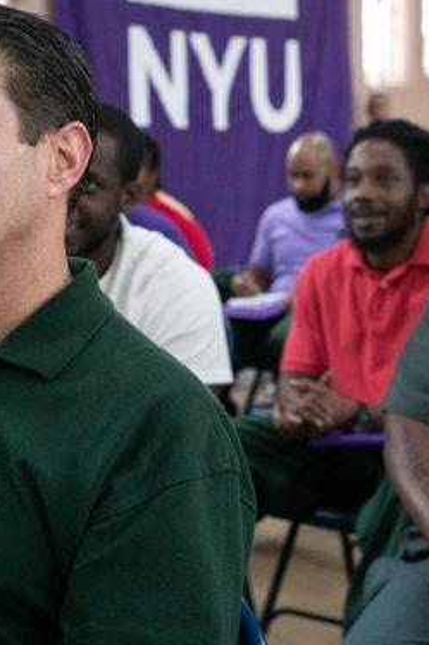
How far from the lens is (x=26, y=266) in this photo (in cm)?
136

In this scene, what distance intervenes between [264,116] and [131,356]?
8.81 m

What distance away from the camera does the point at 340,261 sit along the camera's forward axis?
3.36 metres

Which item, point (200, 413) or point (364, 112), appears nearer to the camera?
point (200, 413)

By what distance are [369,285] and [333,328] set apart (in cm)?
14

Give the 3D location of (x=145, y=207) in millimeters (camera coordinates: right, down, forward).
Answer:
(-193, -321, 3846)

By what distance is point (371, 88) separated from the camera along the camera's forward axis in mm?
11308

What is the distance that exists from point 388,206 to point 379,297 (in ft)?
0.71

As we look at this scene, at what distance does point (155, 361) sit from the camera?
1.29 meters

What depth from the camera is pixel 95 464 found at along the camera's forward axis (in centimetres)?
122

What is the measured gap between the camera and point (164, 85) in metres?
9.13

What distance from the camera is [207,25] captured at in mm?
9379

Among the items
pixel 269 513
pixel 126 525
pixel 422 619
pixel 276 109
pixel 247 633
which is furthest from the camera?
pixel 276 109

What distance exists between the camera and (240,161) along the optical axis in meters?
9.75

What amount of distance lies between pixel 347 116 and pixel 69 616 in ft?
31.9

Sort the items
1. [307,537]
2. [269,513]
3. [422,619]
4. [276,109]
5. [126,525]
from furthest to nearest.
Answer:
[276,109], [307,537], [269,513], [422,619], [126,525]

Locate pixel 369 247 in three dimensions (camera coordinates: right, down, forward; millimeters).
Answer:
(367, -179, 3295)

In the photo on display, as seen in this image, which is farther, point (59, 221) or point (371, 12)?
point (371, 12)

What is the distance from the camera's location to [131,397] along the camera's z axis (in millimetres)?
1242

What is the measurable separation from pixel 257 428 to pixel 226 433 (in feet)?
6.70

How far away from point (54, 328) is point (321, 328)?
2.10 metres

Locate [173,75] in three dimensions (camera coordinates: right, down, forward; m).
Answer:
(-0.28, -1.66, 9.18)

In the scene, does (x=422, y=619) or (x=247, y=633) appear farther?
(x=422, y=619)
